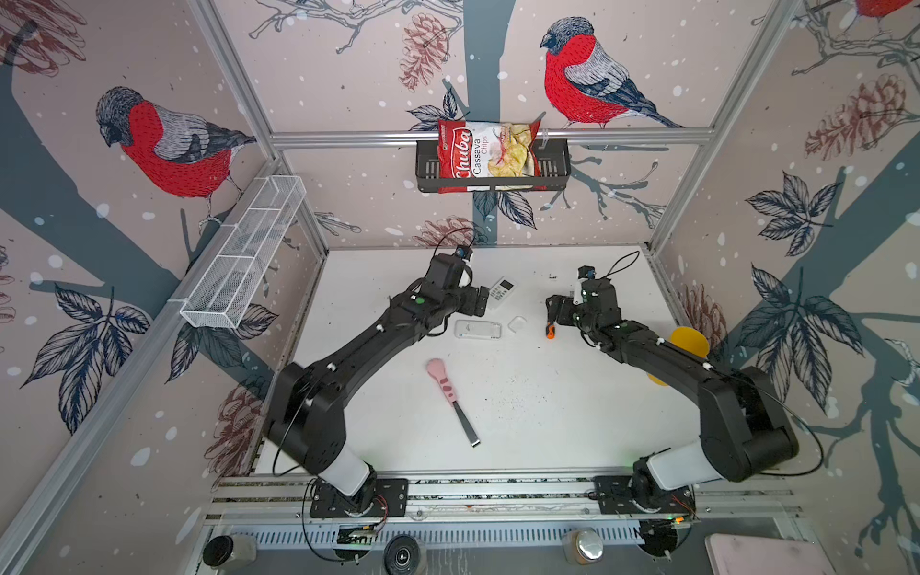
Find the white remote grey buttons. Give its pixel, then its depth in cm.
(464, 329), 100.6 cm
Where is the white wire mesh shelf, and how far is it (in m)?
(242, 248), 0.803 m
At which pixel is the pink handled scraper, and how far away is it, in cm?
(436, 366), 93.0 cm
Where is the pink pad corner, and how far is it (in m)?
(727, 554), 0.660 m
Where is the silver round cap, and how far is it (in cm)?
(581, 546), 60.3 cm
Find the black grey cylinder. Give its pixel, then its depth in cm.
(221, 551), 61.2 cm
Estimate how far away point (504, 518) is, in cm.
72.5
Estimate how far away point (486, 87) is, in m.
0.889
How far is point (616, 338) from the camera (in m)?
0.642
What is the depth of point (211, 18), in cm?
72.9
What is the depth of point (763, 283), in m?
0.800
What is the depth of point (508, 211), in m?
1.180
